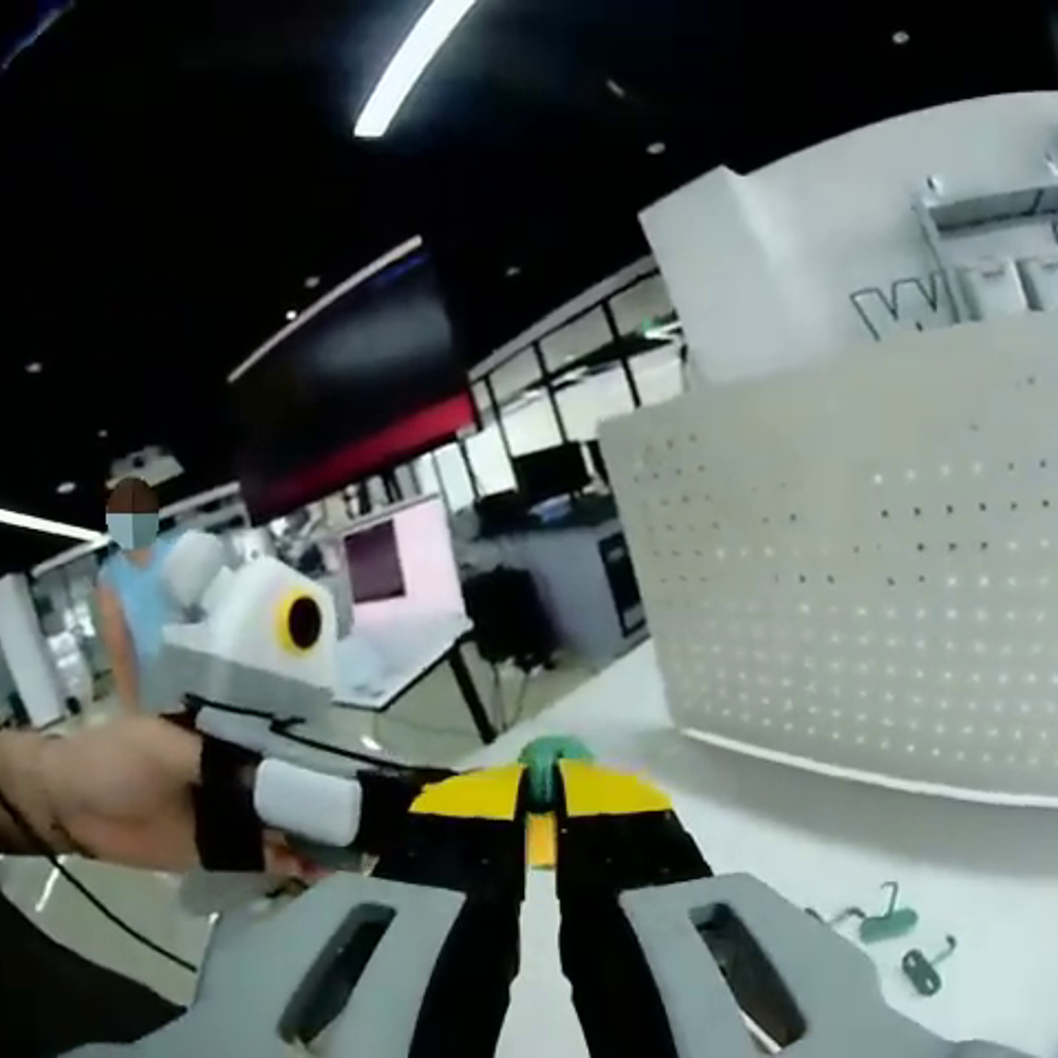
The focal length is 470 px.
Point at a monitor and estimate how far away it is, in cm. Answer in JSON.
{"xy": [554, 472], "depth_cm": 313.2}
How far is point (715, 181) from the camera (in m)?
1.997
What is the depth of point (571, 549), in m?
2.545
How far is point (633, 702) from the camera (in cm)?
62.1
